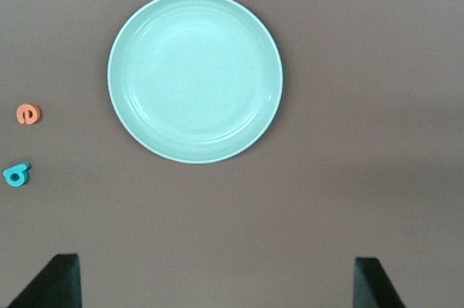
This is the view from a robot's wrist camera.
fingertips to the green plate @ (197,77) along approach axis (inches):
15.4
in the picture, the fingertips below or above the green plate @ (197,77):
below
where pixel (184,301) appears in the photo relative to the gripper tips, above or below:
below
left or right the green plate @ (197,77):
left
